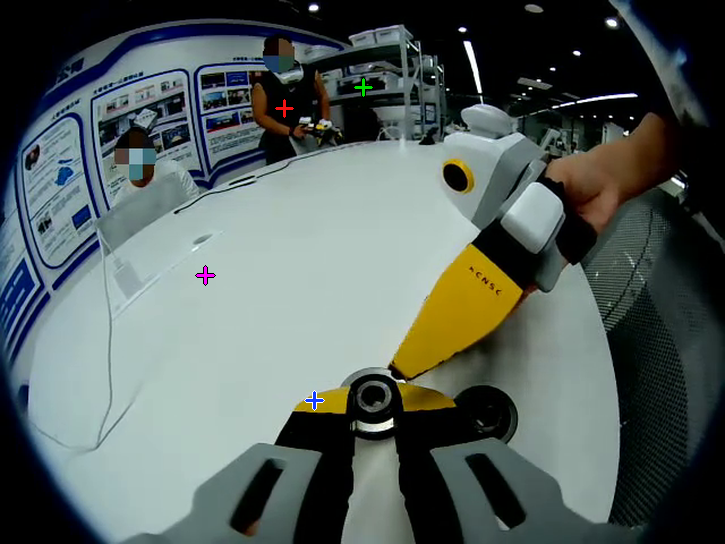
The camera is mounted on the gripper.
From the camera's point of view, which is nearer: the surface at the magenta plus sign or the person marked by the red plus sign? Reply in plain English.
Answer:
I'd say the surface at the magenta plus sign.
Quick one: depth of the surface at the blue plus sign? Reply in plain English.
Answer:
Approximately 8.9 cm.
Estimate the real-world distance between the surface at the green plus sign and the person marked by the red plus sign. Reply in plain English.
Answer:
approx 127.2 cm
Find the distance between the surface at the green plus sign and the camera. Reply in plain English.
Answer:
I'd estimate 187.4 cm.
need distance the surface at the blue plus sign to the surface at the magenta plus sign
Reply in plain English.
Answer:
It's about 27.3 cm.
